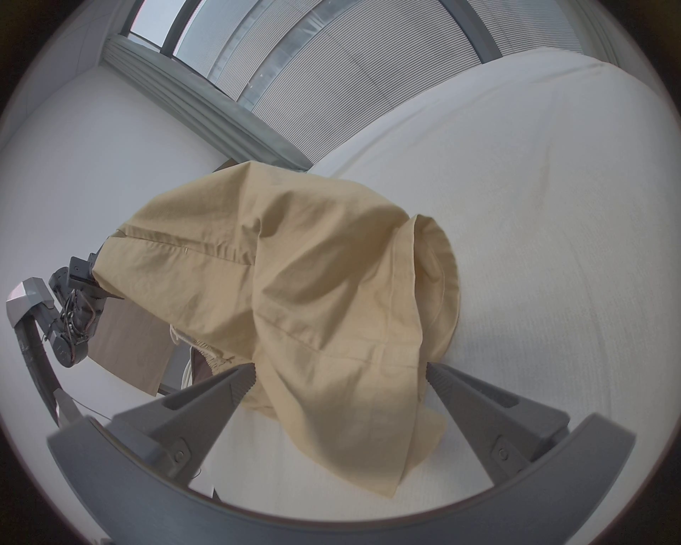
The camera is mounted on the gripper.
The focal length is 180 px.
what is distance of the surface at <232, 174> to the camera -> 136mm.
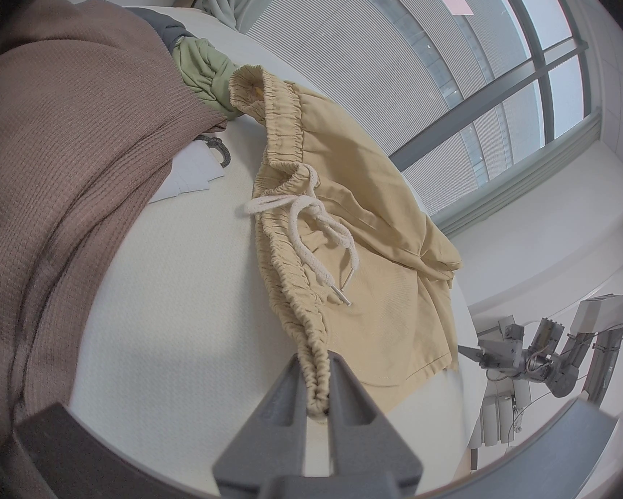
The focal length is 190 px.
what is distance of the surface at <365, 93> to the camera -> 961mm.
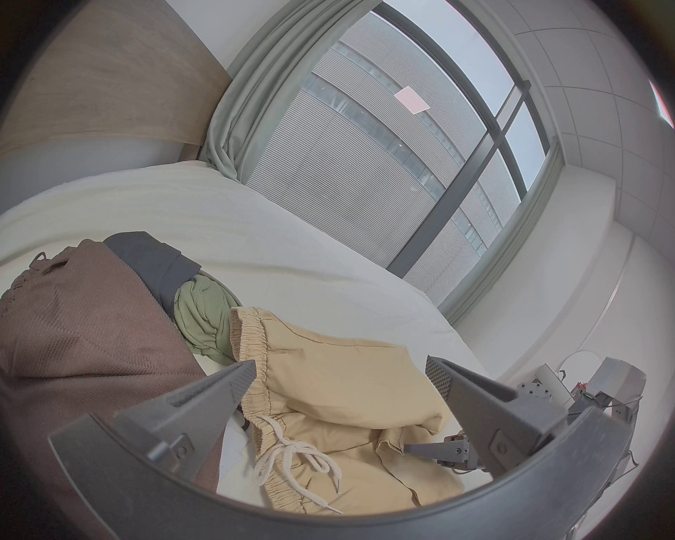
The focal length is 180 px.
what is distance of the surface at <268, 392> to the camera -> 157mm.
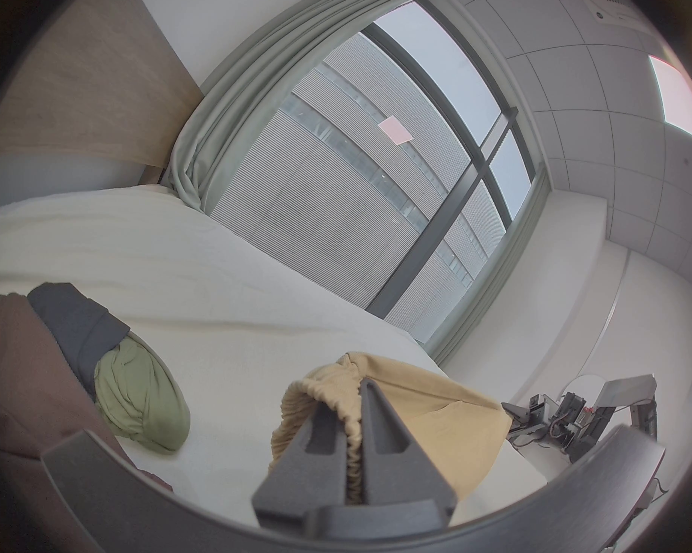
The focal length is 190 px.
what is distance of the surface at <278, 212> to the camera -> 1062mm.
